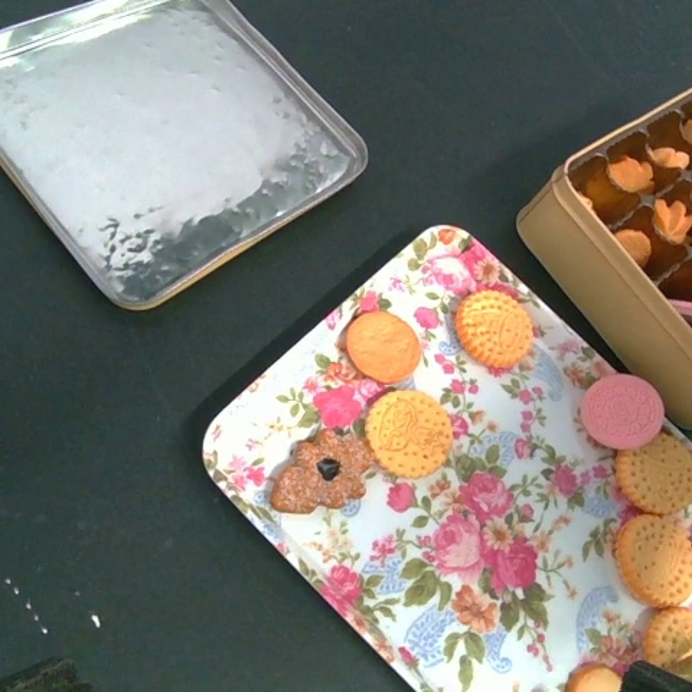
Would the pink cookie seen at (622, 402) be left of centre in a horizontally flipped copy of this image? yes
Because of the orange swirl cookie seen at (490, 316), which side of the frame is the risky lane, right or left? right
